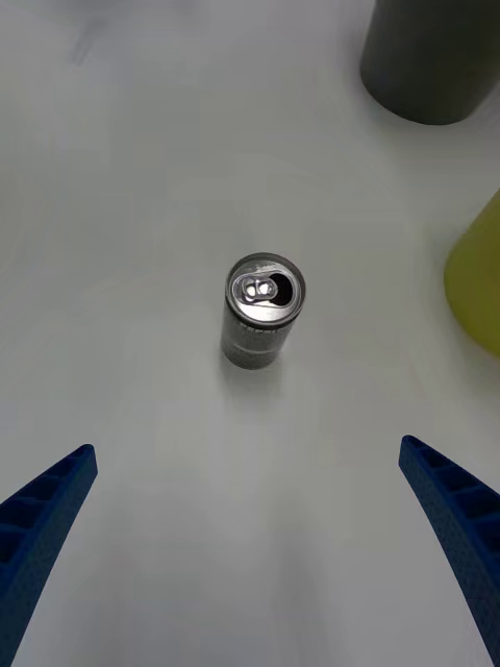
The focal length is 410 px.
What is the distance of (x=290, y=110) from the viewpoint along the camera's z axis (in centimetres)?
45.6

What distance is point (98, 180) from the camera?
38.8cm

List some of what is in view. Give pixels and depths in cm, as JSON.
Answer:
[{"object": "can", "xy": [261, 314], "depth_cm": 25.5}]

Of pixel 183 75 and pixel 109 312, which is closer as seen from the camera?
pixel 109 312

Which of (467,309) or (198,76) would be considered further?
(198,76)

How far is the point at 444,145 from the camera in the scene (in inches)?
18.33

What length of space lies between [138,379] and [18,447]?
0.319 feet

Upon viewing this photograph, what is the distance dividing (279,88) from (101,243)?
283 mm

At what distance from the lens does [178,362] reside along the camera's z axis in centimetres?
33.4

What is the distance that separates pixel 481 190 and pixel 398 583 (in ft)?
1.320

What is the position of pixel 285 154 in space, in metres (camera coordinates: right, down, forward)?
(0.043, -0.193, 0.432)

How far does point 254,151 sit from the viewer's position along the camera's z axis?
427 mm

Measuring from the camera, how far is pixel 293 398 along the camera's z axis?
0.338 metres

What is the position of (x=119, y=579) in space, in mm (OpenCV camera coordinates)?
(-85, 164, 273)

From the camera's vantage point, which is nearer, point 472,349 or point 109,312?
point 109,312

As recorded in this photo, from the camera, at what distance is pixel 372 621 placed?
0.287 m

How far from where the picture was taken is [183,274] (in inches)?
14.33

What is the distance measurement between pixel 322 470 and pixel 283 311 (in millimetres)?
141
